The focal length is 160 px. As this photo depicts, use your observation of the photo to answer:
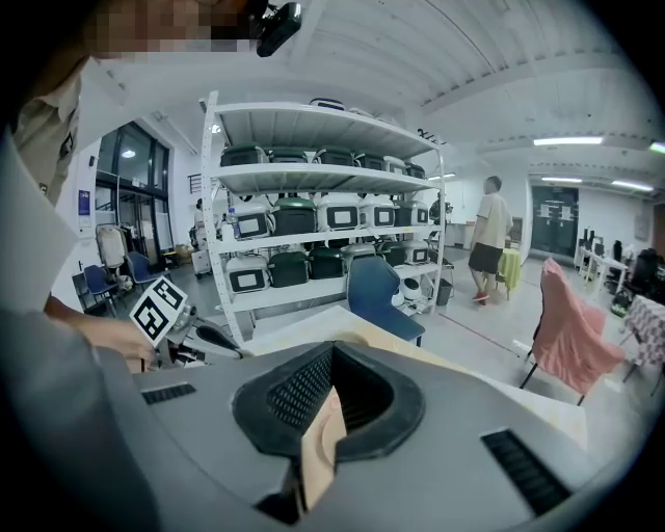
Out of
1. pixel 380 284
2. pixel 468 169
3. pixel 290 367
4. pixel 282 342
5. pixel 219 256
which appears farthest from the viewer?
pixel 468 169

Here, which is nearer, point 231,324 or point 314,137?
point 231,324

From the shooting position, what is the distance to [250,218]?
37.95 inches

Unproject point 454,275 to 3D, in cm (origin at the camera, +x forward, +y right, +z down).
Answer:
(265.7, 239.2, 24.5)

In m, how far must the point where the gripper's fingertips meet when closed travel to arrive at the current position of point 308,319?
0.467

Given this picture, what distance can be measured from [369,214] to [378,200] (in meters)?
0.153

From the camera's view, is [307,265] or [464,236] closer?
[307,265]

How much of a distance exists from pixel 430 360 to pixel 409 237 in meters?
1.947

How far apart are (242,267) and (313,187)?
98.7 centimetres

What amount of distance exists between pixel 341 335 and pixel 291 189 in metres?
1.367

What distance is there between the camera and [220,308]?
4.882 ft

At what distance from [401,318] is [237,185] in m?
1.538

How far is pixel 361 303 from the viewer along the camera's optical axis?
1.119 meters

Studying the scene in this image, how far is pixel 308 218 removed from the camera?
1021 mm

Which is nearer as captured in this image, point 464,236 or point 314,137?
point 314,137

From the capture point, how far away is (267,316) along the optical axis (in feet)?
5.423

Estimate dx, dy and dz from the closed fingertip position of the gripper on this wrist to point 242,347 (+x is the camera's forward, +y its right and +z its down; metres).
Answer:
(0.288, -0.264, 0.197)

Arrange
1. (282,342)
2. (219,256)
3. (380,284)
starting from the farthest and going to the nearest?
(380,284)
(219,256)
(282,342)

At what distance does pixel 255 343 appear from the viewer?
1.364 ft

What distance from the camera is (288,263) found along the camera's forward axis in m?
1.104

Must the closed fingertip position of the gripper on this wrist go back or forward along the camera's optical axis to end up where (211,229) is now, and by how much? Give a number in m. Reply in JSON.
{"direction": "forward", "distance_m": 0.622}

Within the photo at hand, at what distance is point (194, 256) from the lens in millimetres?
2500

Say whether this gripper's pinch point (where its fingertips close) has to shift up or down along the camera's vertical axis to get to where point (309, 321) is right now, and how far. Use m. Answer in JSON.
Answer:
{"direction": "down", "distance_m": 0.152}

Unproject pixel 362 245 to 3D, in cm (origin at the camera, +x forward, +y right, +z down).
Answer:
(142.1, 25.9, -16.4)

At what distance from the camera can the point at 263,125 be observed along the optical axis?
2.805ft

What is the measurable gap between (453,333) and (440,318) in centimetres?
26.7

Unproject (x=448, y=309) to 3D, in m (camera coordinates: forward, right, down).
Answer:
(1.771, 1.521, 0.607)
